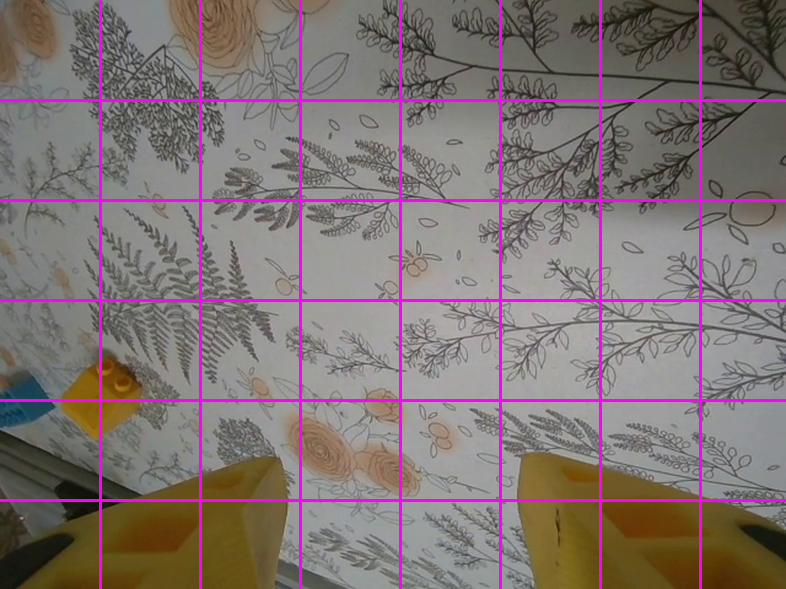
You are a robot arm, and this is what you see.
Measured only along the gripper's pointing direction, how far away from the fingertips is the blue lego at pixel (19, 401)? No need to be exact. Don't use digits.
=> twenty-four centimetres
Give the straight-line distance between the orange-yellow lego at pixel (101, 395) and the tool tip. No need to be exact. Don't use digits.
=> twenty-seven centimetres
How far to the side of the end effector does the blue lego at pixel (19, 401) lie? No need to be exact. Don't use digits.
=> left: thirty centimetres
